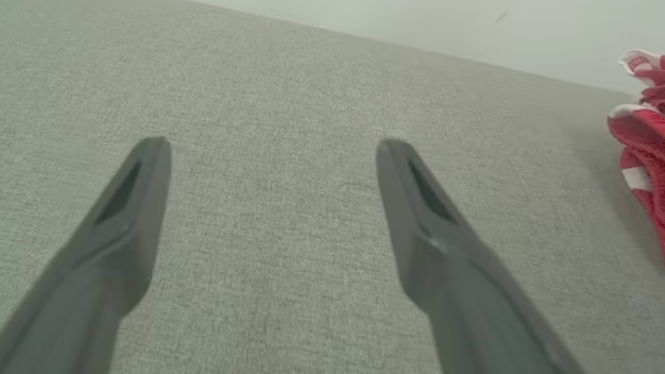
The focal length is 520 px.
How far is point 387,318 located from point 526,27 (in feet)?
1.806

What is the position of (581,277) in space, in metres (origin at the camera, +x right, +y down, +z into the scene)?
(0.121, 0.044, 0.276)

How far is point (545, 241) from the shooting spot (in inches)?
11.35

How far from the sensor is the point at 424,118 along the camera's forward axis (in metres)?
0.356

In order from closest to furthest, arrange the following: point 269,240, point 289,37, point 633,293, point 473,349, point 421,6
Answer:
point 473,349, point 269,240, point 633,293, point 289,37, point 421,6

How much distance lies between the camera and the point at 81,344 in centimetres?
6.6

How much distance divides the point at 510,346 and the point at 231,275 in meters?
0.167

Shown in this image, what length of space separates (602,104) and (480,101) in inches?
5.05

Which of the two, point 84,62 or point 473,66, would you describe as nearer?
point 84,62

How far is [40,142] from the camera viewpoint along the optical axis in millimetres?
253

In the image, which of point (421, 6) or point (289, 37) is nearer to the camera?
point (289, 37)

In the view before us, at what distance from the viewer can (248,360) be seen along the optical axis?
0.202 metres

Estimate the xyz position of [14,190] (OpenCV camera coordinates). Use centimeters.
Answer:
(-15.1, 0.3, 22.7)

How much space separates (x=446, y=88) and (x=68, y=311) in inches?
14.56

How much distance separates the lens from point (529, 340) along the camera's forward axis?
0.072m

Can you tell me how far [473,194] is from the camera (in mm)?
301

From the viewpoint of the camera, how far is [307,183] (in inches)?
10.81

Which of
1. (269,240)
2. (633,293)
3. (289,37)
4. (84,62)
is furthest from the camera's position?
(289,37)

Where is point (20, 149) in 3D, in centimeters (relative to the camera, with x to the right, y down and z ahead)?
(-16.1, -1.9, 24.7)

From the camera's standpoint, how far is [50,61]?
12.25 inches

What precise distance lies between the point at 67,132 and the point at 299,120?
0.135 m

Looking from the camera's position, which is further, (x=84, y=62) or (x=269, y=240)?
(x=84, y=62)

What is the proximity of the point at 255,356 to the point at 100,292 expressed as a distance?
140 mm
